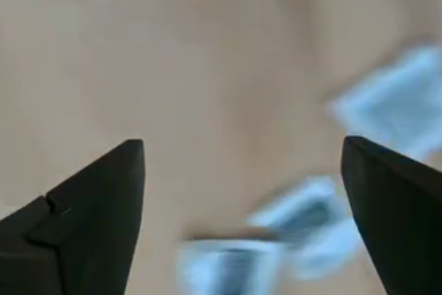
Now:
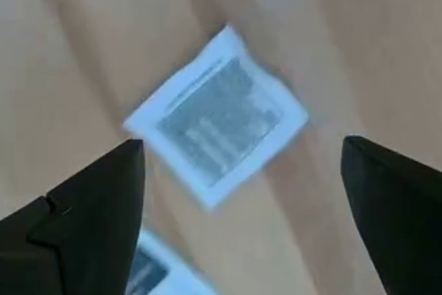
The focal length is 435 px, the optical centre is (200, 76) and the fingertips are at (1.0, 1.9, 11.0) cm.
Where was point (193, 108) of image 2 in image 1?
[384, 99]
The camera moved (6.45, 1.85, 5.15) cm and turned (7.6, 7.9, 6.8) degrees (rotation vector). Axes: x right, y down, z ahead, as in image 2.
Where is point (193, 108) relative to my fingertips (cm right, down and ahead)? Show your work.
Match in image 1: (384, 99)
Lens distortion: small
With the camera's turn undone = (384, 99) rotated by (-7.6, -7.9, -6.8) degrees = (323, 137)
Disparity in x = 323 - 193 = 130 px
Pixels from centre = 323 - 200 = 123 px
Depth = (focal length * move right - pixels from centre * move ahead) / disparity = (435 * 6.45 - 123 * 5.15) / 130 = (2805.75 - 633.45) / 130 = 2172.3 / 130 = 16.7 cm
Right of the camera = (x - centre x) * depth / focal length = (193 - 200) * 16.7 / 435 = -0.3 cm
Down from the camera = (y - centre y) * depth / focal length = (108 - 76) * 16.7 / 435 = 1.2 cm
Offset = (right, down, depth) - fingertips = (-0.3, 1.2, 16.7) - (1.0, 1.9, 11.0) = (-1.3, -0.7, 5.7) cm
Would closing now pinch that exact spot? no
